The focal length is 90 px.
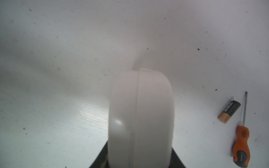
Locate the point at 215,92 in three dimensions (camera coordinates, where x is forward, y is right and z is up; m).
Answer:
(0.183, 0.155, -0.016)

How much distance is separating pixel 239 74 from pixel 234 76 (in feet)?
0.047

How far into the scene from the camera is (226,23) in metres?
0.168

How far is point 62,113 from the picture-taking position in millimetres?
124

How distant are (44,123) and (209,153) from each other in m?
0.306

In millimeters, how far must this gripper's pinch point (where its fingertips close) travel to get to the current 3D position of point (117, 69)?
82

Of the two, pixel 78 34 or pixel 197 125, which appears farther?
pixel 197 125

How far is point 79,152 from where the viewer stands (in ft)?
0.450

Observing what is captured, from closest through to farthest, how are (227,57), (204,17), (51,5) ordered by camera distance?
(51,5), (204,17), (227,57)

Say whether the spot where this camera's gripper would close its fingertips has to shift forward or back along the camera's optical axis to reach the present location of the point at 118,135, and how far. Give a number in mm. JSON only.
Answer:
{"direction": "back", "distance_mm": 37}

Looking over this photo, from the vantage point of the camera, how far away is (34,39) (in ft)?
0.348

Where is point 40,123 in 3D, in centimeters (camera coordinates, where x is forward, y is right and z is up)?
(12.0, -12.1, -4.8)

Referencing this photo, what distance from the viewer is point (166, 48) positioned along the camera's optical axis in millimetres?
146

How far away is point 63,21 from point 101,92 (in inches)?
3.55

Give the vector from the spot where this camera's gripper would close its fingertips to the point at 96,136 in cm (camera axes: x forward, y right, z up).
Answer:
(4.5, -5.9, -2.3)

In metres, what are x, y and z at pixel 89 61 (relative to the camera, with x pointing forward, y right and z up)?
(0.122, -0.060, 0.027)

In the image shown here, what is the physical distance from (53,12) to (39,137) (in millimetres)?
145

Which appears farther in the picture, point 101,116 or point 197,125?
point 197,125

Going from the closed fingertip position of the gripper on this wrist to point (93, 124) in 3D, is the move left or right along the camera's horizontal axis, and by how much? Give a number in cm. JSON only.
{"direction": "left", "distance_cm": 6.2}

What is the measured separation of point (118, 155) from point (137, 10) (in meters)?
0.151

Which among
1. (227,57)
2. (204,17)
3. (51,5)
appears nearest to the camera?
(51,5)

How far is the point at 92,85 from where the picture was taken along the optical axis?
128 mm

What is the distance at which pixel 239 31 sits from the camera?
0.587ft

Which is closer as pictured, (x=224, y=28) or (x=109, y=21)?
(x=109, y=21)

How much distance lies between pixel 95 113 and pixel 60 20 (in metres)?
0.115

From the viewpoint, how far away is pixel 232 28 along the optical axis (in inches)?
6.83

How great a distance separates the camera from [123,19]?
0.409ft
